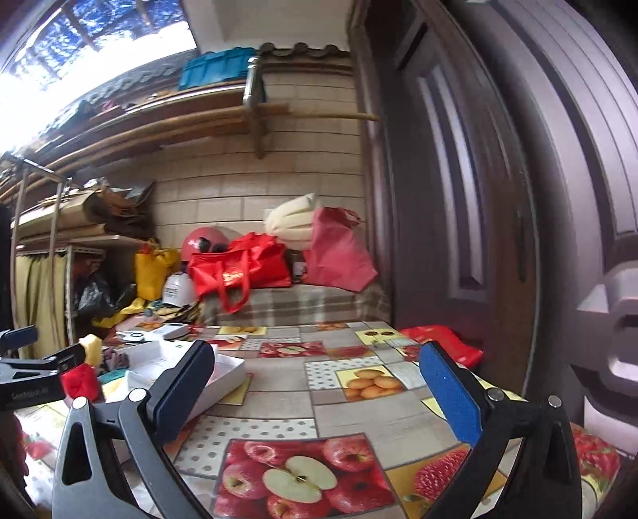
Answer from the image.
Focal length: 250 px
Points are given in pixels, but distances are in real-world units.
How long would a straight line from the point at (373,368) to the point at (424,276) be? Answer: about 60.8 cm
Say the depth of the point at (373,368). Answer: about 45.0 cm
What distance separates the point at (424,276) from the camera? Answer: about 93.3 cm
The point at (298,81): less than 80 cm from camera? Answer: no
So how far away from us is the point at (216,272) in this picture? Answer: about 90.1 cm
